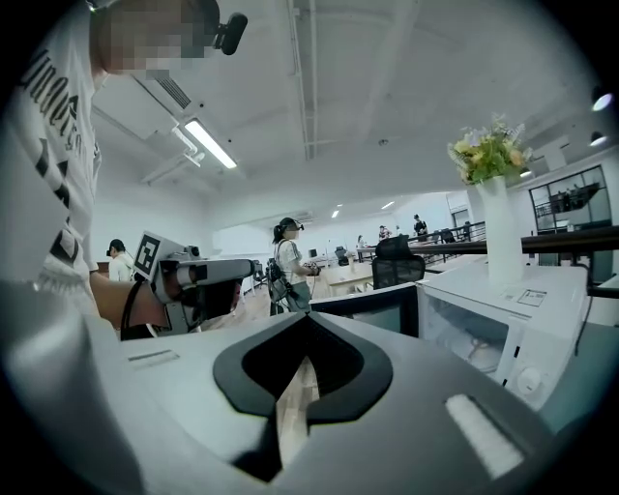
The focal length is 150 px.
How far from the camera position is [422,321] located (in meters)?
0.379

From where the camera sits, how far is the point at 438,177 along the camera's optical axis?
288.1 centimetres

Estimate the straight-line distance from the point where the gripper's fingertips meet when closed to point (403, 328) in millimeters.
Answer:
484

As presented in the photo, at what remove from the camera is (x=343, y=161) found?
10.272 ft

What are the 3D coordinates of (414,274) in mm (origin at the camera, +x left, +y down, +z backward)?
(-676, 192, -831)

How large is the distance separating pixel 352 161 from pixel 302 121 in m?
1.520

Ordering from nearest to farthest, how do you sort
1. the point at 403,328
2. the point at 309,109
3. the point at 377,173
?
the point at 403,328, the point at 309,109, the point at 377,173

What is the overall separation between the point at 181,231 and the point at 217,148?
6.718 feet

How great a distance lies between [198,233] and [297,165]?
9.755 ft

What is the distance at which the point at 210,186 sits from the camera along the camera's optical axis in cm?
318.4

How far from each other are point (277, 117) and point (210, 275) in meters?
2.885

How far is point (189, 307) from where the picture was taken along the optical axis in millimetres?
166

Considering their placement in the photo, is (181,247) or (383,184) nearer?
(181,247)

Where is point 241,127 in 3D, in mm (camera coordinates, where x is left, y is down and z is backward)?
(1198, -2030, -1976)

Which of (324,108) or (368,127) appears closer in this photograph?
(324,108)

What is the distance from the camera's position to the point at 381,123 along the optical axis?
228.3 cm

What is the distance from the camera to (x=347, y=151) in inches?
121.19

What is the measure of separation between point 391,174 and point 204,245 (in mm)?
4993

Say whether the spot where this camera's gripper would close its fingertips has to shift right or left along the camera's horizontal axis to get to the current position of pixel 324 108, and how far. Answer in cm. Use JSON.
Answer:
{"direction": "right", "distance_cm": 23.7}

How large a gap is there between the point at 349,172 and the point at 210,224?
383.3 cm

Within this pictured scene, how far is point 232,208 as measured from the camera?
344.9cm

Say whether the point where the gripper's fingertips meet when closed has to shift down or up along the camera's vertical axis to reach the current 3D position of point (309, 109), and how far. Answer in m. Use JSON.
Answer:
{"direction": "up", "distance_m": 2.257}

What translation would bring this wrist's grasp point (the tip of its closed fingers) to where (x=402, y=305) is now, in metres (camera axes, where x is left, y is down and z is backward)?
(-0.299, 0.142, -0.295)

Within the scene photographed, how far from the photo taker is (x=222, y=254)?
3.686m

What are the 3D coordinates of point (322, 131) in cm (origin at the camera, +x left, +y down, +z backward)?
(-23.1, -226.9, -247.8)

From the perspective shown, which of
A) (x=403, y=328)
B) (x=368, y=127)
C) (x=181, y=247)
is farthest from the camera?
(x=368, y=127)

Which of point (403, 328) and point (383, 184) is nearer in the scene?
point (403, 328)
